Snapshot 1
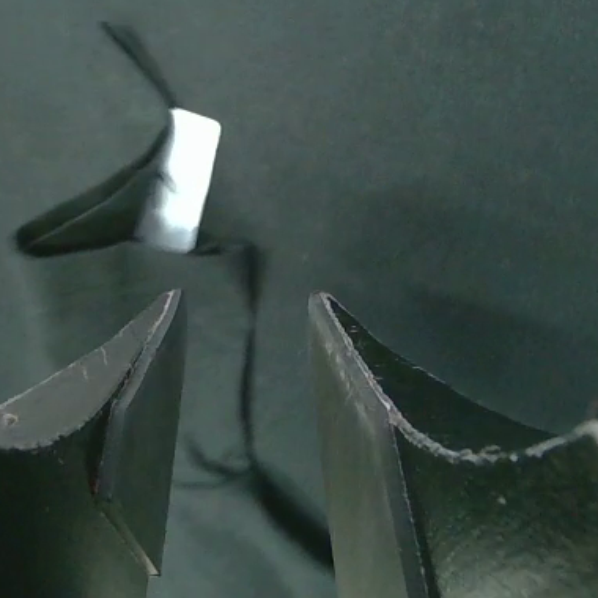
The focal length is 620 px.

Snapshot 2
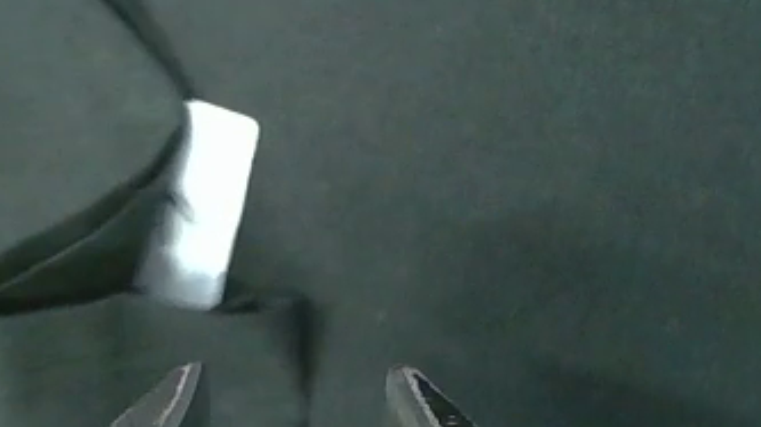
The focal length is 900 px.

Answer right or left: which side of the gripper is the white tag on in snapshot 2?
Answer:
left
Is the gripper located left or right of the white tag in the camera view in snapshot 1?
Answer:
right
